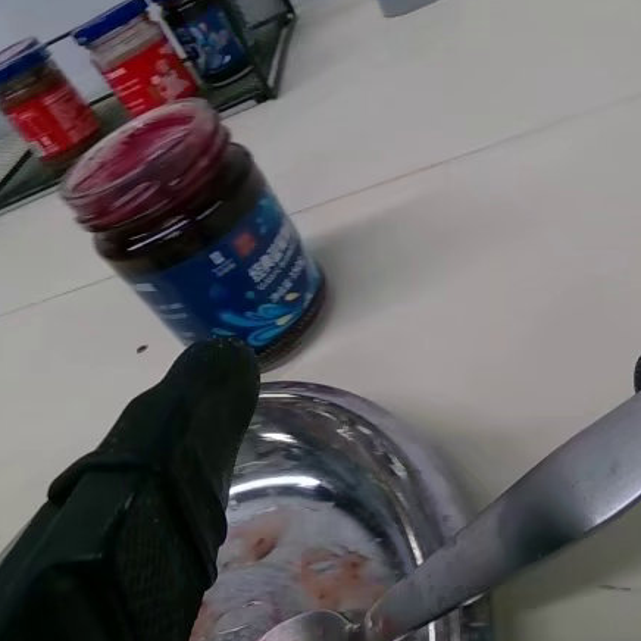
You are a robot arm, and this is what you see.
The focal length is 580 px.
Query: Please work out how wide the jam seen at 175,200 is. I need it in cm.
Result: Something like 5.4 cm.
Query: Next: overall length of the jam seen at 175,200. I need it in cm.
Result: 9.4 cm.
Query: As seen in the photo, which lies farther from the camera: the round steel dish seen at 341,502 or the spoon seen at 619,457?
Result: It would be the round steel dish.
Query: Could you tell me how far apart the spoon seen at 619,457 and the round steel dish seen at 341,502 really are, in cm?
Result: My estimate is 9.1 cm.
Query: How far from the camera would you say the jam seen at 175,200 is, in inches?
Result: The jam seen at 175,200 sits about 6.6 in away.
